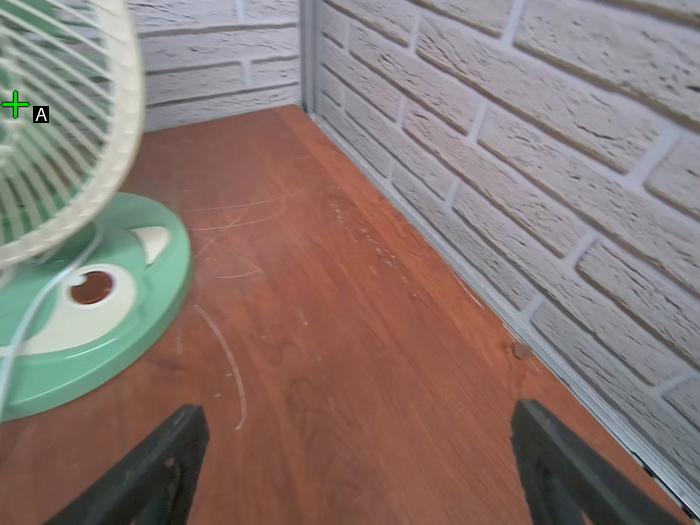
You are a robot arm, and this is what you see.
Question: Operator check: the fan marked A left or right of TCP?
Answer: Left, no doubt.

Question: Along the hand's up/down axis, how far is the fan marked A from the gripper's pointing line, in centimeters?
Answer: Roughly 6.8 cm up.

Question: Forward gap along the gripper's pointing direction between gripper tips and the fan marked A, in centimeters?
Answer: That'd be 15.4 cm.

